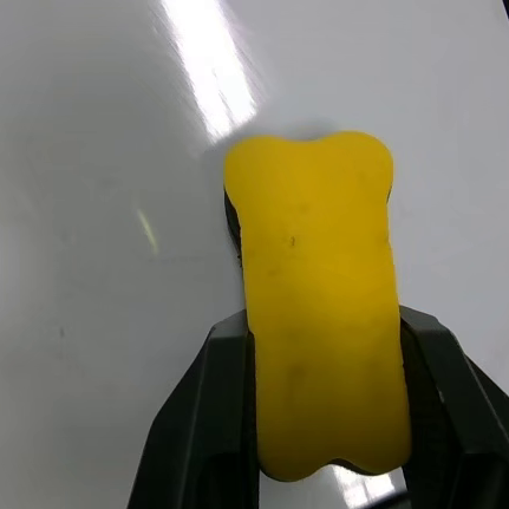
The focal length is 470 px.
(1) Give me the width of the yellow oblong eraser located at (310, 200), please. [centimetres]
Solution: 2.7cm
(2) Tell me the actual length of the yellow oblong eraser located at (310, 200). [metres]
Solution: 0.059m
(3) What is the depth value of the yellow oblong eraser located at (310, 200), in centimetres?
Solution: 8.9cm
